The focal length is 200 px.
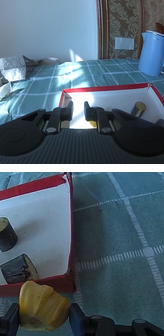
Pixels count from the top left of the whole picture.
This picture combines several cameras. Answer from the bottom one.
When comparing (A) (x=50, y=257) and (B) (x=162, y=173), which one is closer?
(A) (x=50, y=257)

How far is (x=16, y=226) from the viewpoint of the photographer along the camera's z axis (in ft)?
0.96

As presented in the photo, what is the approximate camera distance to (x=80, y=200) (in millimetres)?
309

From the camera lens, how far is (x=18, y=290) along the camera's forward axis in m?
0.20

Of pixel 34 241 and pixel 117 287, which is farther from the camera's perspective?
pixel 34 241

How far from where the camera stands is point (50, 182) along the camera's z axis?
30.9 cm

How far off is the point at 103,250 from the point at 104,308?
0.07 metres

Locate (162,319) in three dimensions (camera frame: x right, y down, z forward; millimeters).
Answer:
(80, 61, 172)

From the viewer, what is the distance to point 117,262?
0.22 meters

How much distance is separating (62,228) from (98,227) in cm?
4.9

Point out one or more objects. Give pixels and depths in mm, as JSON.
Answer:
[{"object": "wrinkled yellow fruit chunk", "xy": [43, 308], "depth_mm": 119}]

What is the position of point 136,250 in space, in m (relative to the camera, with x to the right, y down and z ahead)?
(0.064, -0.004, 0.228)

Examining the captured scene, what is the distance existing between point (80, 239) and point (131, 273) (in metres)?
0.08

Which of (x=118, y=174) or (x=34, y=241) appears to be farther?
(x=118, y=174)

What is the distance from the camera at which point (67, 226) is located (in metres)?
0.27

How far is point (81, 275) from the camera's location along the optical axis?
8.70 inches

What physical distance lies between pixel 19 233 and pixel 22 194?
81 millimetres

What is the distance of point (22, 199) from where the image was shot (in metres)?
0.32
